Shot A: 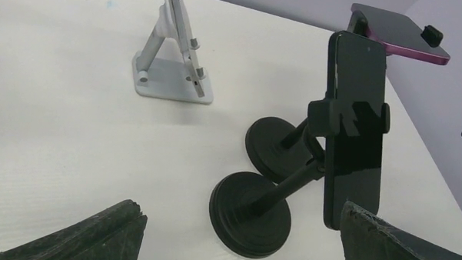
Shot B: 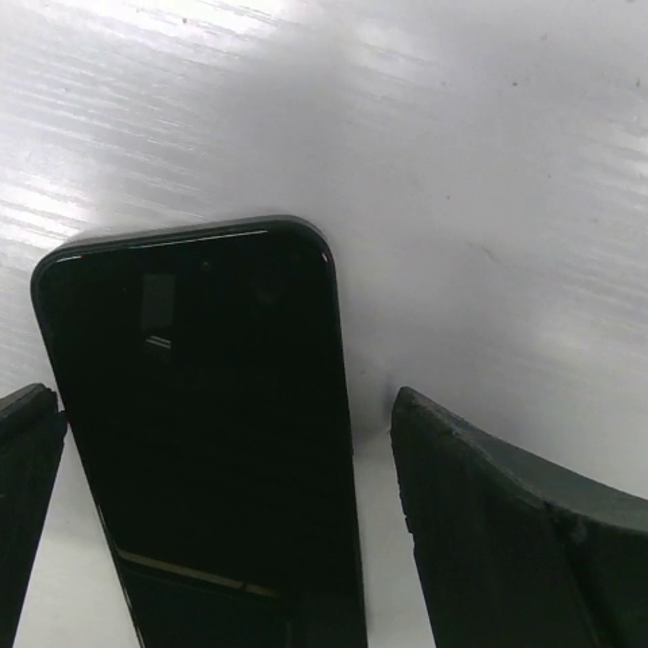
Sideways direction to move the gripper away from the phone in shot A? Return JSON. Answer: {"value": "left"}
